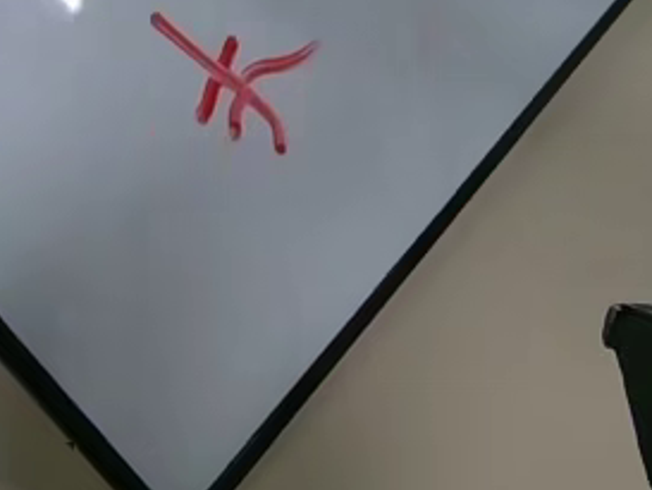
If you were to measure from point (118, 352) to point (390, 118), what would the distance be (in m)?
0.096

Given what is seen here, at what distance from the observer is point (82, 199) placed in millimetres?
192

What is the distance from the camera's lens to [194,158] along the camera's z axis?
0.686 ft

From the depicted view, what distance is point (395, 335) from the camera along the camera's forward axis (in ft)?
0.801

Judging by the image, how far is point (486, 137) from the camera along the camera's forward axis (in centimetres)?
26.6

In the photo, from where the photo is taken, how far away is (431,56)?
0.258 m

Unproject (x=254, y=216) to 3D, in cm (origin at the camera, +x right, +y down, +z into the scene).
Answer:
(-1.7, -0.7, 21.7)

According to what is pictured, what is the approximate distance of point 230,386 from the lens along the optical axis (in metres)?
0.207

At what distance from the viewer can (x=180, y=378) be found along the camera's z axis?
0.656 ft

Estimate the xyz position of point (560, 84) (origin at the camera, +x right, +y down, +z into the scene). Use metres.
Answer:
(0.068, -0.047, 0.288)

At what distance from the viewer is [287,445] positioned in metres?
0.221

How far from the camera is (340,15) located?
0.240 meters

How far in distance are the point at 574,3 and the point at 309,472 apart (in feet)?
0.557

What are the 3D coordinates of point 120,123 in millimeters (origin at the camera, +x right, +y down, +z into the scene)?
(-44, -26, 199)
